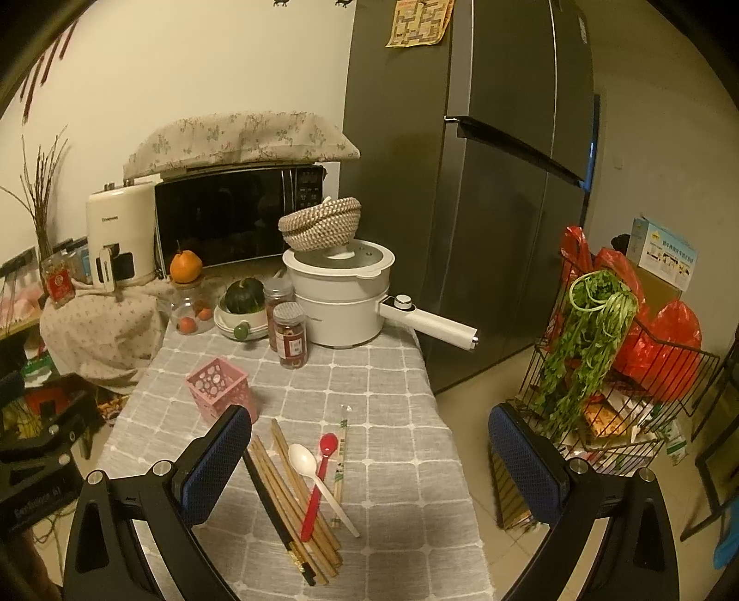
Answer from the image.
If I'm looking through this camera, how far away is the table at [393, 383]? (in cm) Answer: 51.5
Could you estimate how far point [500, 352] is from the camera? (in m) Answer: 1.030
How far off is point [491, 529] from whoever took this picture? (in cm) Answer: 51.9
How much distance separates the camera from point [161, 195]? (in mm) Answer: 476
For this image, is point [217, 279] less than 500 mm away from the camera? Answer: no
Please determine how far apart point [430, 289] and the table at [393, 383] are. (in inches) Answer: 11.2
